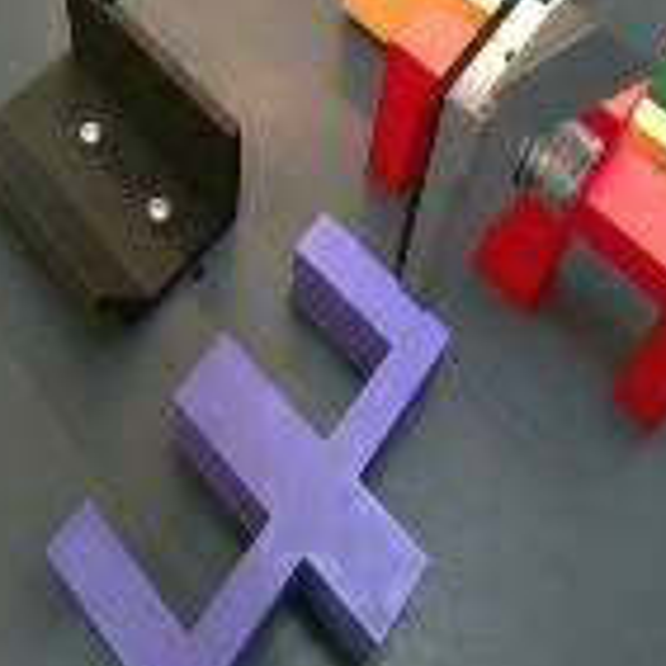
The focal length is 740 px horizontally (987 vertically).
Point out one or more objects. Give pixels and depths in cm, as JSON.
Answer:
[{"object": "fixture", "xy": [96, 158], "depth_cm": 34.7}, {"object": "red block", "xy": [649, 238], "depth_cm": 29.3}]

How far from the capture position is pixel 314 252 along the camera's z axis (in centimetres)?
31.5

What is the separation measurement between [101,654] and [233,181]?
0.522ft

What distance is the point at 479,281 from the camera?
0.358 m

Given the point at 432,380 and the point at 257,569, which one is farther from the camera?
the point at 432,380

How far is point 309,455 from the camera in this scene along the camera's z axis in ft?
0.923

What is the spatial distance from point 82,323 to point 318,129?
14.3 centimetres

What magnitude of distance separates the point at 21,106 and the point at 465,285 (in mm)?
230

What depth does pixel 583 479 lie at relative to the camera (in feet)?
1.073

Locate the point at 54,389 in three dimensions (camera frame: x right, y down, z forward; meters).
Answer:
(-0.120, 0.019, 0.308)

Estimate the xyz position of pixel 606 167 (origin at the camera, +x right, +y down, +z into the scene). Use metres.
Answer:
(0.106, -0.049, 0.303)

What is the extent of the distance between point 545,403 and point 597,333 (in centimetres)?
4.0

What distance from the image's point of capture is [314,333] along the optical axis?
33.6 cm

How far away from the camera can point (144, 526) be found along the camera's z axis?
0.959 feet

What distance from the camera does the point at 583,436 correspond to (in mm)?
335

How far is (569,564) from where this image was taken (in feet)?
1.024

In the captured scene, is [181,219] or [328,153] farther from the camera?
[328,153]

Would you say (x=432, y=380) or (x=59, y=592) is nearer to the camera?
(x=59, y=592)
